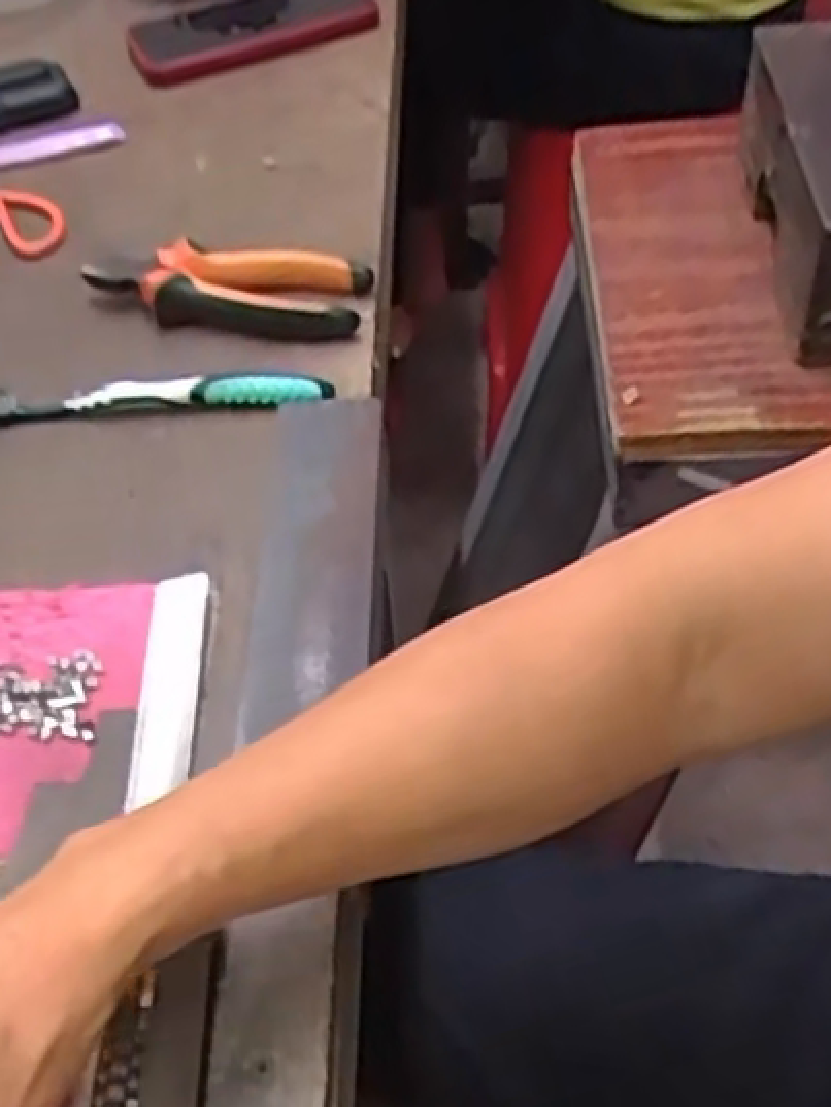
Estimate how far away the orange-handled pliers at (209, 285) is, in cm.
65.4
